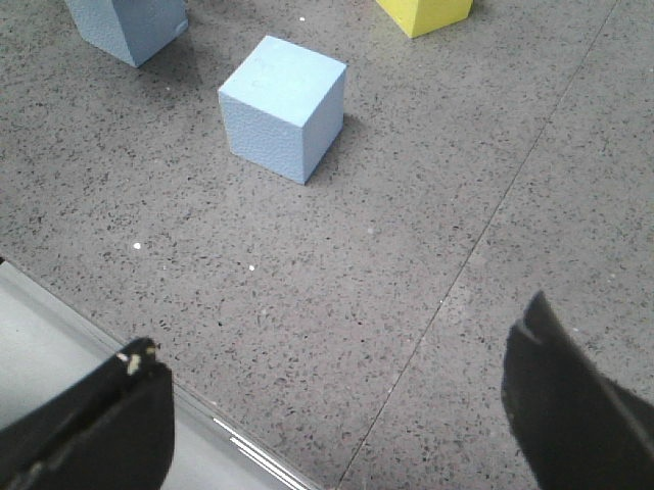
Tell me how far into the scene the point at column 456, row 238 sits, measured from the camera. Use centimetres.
about 32.7 centimetres
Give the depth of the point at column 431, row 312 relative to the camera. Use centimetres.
about 30.0 centimetres
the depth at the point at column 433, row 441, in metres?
about 0.264 metres
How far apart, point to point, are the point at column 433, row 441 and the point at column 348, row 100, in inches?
about 9.7 inches
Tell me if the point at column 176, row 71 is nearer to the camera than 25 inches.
yes
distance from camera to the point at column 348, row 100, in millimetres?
about 386 millimetres
